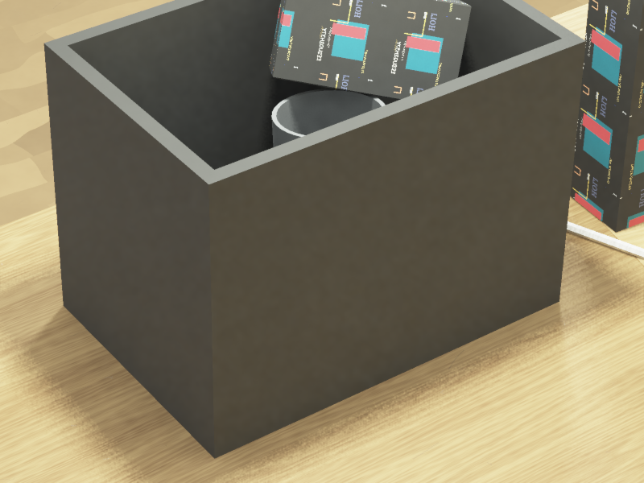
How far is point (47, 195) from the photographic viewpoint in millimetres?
2805

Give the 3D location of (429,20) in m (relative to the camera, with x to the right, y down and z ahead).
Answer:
(0.072, -0.149, 1.413)

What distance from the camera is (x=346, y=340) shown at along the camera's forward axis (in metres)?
1.405

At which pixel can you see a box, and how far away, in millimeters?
(370, 44), 1413 millimeters

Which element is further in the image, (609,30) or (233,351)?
(609,30)

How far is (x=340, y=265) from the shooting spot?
4.471ft

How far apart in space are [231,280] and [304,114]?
17.7 centimetres

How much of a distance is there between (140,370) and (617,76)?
0.411 meters

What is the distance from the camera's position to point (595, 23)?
1.535 meters

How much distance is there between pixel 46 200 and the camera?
2796 millimetres

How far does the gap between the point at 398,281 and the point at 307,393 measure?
0.318 ft

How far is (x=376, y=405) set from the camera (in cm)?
143.1

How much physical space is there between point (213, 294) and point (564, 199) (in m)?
0.296

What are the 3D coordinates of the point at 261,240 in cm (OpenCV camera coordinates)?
(-3.8, -0.1, 130.7)

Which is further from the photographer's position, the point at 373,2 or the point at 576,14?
the point at 576,14

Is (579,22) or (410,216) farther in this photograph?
(579,22)

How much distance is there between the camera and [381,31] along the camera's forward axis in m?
1.412

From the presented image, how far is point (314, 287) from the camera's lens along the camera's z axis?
4.458ft
